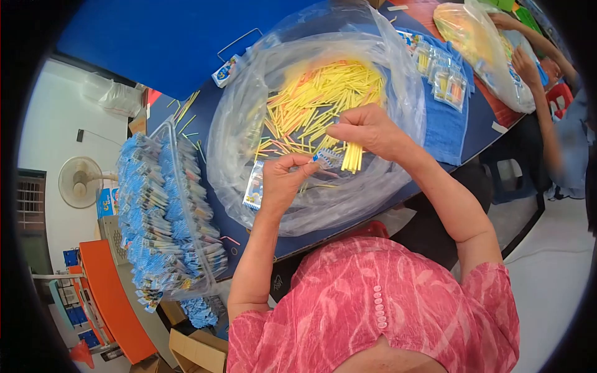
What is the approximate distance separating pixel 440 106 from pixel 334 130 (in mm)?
319

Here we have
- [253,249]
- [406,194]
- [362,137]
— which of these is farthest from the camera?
[406,194]

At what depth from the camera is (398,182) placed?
1.137ft

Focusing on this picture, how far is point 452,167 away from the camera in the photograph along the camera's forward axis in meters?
0.347

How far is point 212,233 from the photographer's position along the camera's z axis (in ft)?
1.411

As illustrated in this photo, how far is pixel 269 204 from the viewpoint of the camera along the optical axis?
0.308 metres

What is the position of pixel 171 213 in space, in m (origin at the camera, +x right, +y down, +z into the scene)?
(-0.366, 0.064, 0.402)

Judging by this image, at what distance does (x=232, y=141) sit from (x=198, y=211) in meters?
0.194

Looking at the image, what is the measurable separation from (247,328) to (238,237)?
0.248 m

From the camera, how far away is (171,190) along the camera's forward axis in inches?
15.52

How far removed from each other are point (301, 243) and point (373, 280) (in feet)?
0.620

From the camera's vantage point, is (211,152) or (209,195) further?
(209,195)

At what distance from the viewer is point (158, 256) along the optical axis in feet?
1.005

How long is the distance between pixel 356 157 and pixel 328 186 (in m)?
0.148

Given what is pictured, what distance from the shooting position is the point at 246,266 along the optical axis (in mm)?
310

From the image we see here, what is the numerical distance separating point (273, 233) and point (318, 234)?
4.41 inches

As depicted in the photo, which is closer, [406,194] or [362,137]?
[362,137]

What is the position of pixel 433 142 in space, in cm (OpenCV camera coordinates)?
(27.1, -10.2, 35.0)

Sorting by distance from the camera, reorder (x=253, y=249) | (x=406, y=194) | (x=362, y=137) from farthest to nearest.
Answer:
(x=406, y=194)
(x=253, y=249)
(x=362, y=137)

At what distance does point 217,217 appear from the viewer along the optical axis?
46.3 cm

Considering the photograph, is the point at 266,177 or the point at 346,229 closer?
the point at 266,177

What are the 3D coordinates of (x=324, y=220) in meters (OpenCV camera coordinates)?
(0.027, 0.060, 0.365)

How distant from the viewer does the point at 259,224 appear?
1.031 feet
